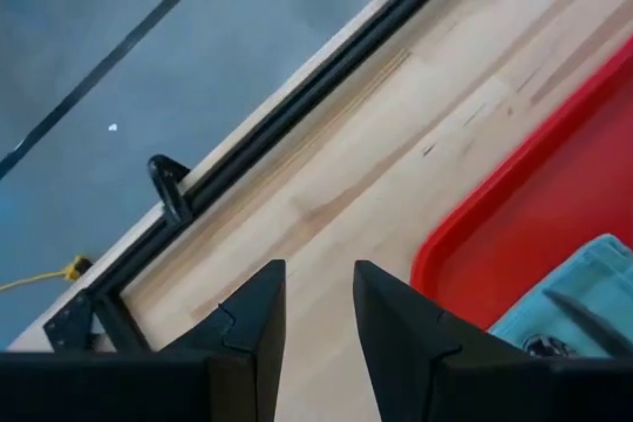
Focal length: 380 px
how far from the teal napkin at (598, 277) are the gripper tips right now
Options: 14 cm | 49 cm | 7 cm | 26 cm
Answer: 26 cm
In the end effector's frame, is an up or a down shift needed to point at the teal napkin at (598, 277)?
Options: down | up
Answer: down
